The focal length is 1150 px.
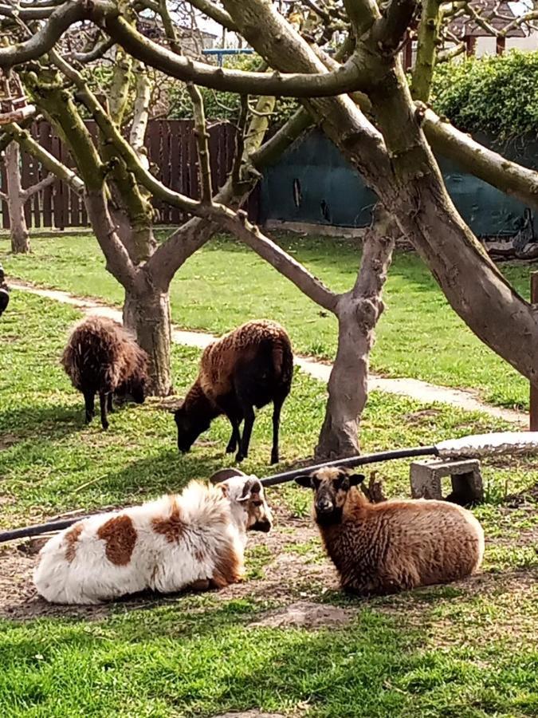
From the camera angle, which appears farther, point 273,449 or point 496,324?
point 273,449

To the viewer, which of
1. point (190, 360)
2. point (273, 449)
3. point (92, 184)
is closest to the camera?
point (273, 449)

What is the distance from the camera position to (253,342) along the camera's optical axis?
9914mm

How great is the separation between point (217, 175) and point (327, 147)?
15.6ft

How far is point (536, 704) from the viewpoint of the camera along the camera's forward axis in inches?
184

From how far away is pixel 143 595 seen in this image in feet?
22.1

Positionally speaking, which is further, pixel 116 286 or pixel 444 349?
pixel 116 286

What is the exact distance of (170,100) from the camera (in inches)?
1117

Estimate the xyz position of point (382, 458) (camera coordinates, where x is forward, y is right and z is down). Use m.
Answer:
(8.07, 0.80, 0.70)

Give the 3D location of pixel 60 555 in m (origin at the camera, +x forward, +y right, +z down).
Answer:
(6.72, -1.22, 1.15)

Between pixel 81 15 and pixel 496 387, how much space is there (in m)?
8.70

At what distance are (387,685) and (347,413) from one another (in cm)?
472

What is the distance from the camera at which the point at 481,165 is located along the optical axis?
4.95 metres

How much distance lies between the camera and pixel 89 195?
1219 cm

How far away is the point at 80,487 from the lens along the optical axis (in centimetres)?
936

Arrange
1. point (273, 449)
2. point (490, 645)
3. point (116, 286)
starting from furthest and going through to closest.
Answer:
point (116, 286)
point (273, 449)
point (490, 645)

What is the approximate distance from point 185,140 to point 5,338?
16541mm

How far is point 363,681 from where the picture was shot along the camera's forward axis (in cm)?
499

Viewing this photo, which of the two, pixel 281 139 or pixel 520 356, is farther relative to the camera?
pixel 281 139

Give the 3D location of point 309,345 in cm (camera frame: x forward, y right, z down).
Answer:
(1514, 54, -18)

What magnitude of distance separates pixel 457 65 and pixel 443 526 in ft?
66.3

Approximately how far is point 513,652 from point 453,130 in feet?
7.88

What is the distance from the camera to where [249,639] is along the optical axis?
563 centimetres
